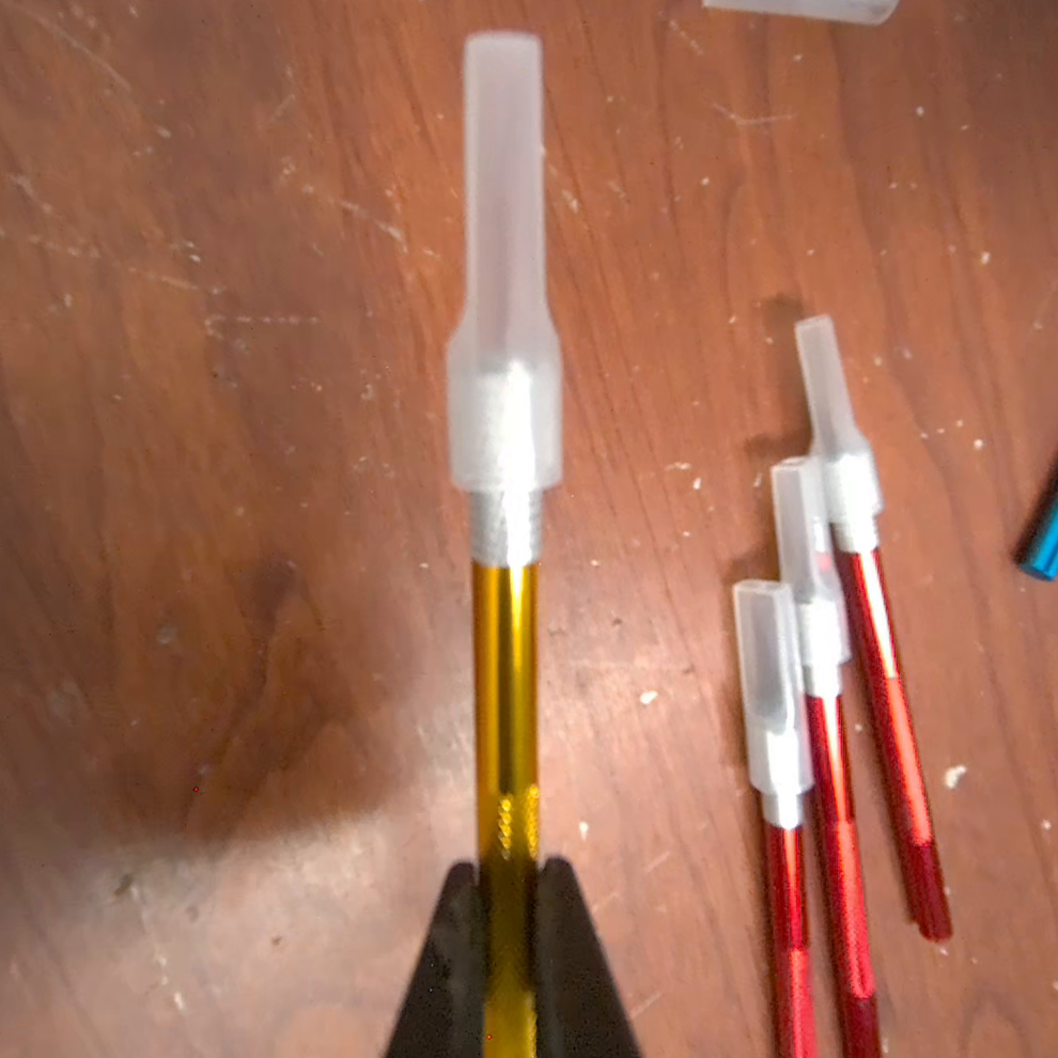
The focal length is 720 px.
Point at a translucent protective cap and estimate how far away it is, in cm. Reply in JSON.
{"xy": [768, 656], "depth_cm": 15.1}
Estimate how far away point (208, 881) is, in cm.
12.4
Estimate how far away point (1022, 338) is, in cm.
17.9
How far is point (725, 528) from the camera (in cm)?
15.5
